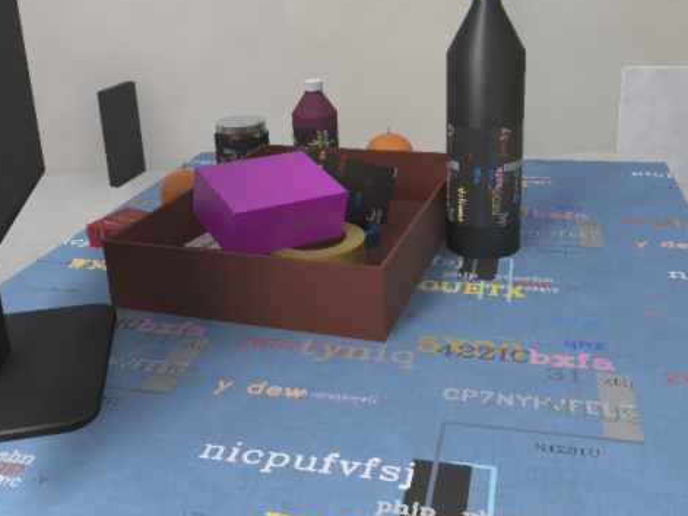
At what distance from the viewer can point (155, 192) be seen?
119.6cm

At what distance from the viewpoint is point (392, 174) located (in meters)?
0.954

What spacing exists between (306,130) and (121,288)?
435mm

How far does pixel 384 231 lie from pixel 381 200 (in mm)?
53

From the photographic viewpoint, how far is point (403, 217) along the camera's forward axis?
1038mm

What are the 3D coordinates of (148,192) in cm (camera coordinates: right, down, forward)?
(-30.4, -10.3, 119.8)

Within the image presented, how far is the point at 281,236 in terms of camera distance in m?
0.804

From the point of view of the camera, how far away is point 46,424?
0.616m

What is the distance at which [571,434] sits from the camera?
0.594 m

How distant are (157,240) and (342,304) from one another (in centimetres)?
27.1

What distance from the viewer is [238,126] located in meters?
1.153

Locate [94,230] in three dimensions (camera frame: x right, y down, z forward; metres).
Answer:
(-0.315, -0.036, 0.978)

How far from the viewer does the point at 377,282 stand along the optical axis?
71.1 cm

